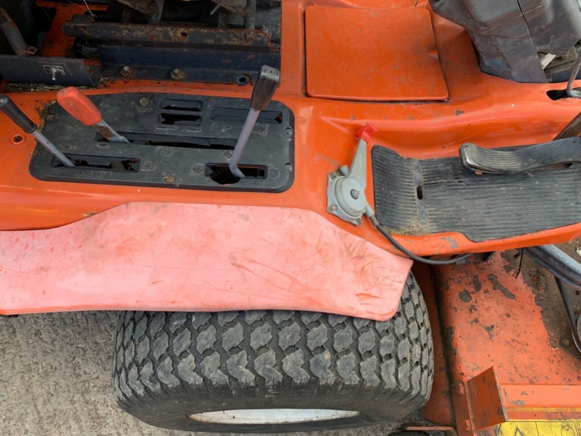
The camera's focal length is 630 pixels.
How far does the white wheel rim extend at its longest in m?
close to 0.306 metres
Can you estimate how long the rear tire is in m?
close to 0.460 metres
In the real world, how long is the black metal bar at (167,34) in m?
My estimate is 0.313 metres.
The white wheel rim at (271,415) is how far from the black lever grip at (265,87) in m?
Looks like 0.631 metres.
